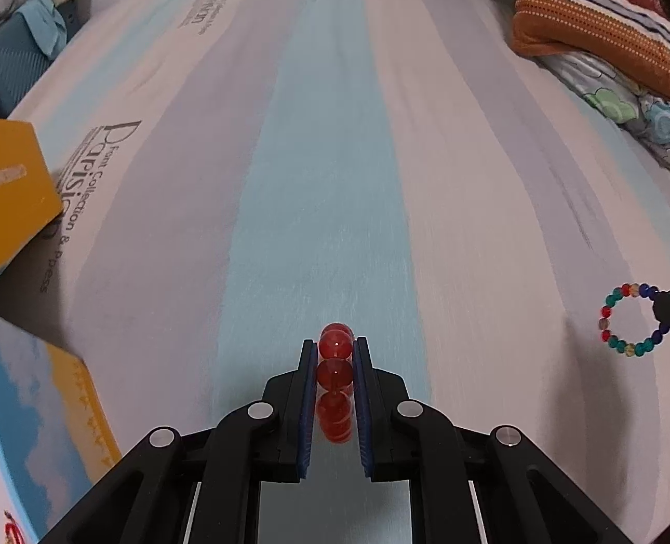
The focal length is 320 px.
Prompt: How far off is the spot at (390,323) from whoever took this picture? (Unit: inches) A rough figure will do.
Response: Roughly 9 in.

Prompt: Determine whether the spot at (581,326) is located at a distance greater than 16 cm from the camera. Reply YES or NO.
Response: YES.

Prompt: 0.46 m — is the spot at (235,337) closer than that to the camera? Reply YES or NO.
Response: YES.

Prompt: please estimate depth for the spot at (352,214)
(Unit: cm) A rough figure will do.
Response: Roughly 27 cm.

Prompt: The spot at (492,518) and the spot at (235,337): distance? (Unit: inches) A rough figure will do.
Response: Roughly 8 in.

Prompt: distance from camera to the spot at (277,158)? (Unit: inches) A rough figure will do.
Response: Roughly 12 in.

